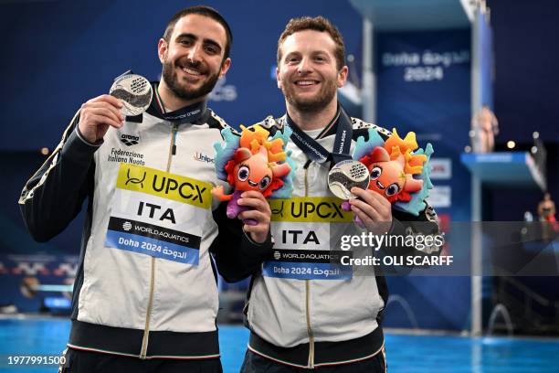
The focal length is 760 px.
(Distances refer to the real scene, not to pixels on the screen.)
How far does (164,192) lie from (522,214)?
1673 centimetres

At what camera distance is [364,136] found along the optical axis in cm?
310

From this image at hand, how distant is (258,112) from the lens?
16.0 metres

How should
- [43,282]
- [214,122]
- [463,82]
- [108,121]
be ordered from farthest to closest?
[43,282], [463,82], [214,122], [108,121]

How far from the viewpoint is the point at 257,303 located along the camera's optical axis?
2.95 metres

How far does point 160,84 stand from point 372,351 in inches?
53.0

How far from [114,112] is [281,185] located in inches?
25.6

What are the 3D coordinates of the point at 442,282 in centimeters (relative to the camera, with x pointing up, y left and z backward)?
(-175, -297, -1391)

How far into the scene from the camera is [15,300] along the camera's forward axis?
17234 mm

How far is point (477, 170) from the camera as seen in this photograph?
13.6m

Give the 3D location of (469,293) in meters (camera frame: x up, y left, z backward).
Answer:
(-1.94, -3.43, -13.81)

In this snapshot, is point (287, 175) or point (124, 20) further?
point (124, 20)

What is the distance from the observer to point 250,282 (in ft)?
9.98

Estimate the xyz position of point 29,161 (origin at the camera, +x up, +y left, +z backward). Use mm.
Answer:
(609, 6056, -18516)

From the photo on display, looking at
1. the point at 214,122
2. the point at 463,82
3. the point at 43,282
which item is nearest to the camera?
the point at 214,122

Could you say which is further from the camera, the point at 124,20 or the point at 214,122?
the point at 124,20

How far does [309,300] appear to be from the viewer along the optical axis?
2879 millimetres

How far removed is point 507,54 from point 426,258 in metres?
16.7

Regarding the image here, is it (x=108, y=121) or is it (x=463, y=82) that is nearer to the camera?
(x=108, y=121)

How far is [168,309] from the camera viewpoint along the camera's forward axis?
2732 mm

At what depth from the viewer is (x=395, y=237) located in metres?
2.81

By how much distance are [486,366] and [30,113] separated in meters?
12.8

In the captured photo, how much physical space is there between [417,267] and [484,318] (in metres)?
11.7
